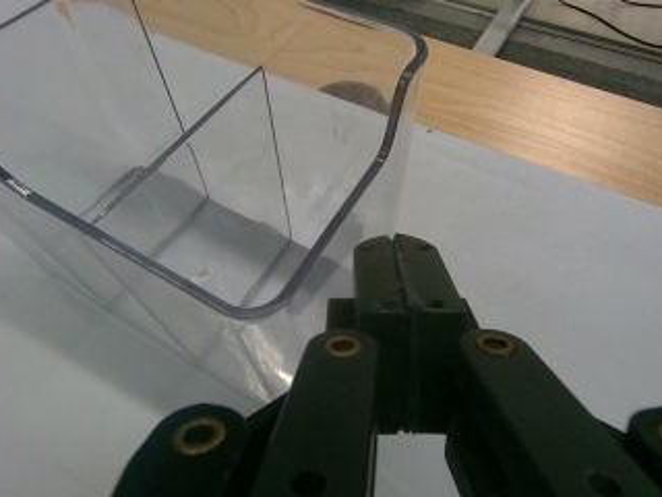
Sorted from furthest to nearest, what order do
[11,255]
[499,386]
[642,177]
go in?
[642,177], [11,255], [499,386]

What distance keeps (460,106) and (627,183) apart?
0.096 m

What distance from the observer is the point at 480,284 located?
6.64 inches

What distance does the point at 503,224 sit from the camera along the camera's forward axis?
0.183 m

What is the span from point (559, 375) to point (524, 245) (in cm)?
5.3

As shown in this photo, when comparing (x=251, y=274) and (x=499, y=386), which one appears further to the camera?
(x=251, y=274)

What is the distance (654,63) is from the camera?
1.211 metres

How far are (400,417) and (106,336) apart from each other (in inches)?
4.89

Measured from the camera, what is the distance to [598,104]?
0.821ft

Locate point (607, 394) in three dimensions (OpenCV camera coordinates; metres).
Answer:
(0.092, 0.049, 0.145)

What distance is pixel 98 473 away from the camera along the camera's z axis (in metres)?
0.139

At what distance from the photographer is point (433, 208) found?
189mm

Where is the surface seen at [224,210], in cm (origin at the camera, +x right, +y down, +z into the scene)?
(-4.5, -1.6, 19.3)

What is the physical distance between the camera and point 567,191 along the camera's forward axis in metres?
0.191

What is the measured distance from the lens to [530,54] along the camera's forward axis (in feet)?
4.062

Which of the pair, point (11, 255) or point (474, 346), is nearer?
point (474, 346)

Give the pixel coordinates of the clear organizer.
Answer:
(170, 197)

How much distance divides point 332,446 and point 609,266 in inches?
6.35
